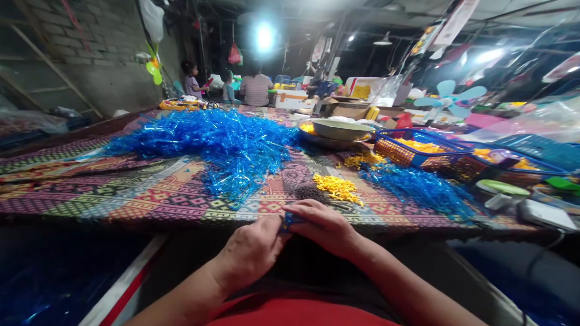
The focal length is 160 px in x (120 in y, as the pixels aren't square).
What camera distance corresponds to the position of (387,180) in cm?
58.3

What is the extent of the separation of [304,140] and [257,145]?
0.25m

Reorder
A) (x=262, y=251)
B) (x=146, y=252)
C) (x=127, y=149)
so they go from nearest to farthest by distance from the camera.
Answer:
(x=262, y=251)
(x=146, y=252)
(x=127, y=149)

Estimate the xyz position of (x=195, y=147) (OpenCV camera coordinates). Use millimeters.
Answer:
(-362, -78, 569)

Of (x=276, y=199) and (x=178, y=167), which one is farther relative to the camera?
(x=178, y=167)

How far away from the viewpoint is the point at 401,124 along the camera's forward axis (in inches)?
36.80

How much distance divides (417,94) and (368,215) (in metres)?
3.72

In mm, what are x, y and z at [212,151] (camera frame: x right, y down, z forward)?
(-290, -58, 565)

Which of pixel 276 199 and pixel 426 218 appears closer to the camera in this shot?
pixel 276 199

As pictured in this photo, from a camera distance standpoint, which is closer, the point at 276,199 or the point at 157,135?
the point at 276,199

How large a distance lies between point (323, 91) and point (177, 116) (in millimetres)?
963

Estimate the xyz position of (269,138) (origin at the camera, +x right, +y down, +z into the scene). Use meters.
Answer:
(-0.090, -0.145, 0.694)

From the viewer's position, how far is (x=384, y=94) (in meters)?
1.44

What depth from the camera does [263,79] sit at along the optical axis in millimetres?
2012

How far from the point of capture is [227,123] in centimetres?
60.7

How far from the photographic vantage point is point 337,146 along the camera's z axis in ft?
2.63

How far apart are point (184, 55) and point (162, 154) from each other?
19.073ft

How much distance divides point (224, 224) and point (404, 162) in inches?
27.34

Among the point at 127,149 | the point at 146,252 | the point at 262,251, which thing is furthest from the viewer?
the point at 127,149

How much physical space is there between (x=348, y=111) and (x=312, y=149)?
0.79 m

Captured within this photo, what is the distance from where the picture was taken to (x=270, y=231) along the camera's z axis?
219mm

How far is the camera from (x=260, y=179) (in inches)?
18.95

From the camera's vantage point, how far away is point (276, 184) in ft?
1.59
